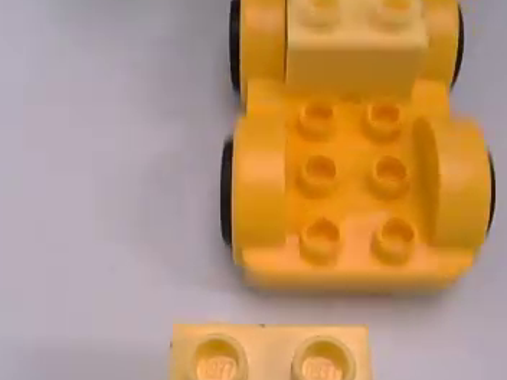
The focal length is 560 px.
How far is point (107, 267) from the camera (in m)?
0.144
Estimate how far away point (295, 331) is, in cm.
8.9
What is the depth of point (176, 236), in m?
0.147
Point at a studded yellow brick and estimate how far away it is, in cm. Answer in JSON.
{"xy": [357, 39], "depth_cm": 12.7}
